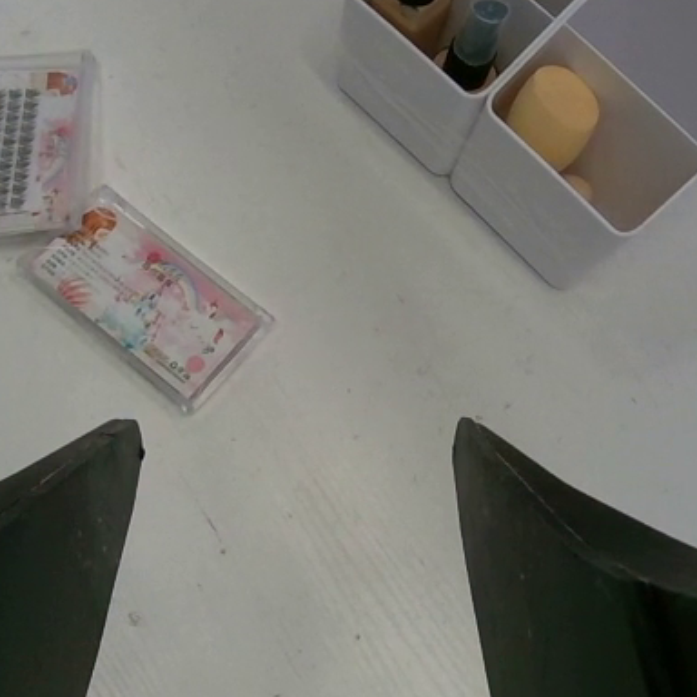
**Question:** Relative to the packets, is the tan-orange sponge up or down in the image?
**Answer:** up

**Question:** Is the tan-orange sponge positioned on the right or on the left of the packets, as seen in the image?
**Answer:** right

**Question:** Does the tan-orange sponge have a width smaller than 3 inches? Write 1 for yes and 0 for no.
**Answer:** 1

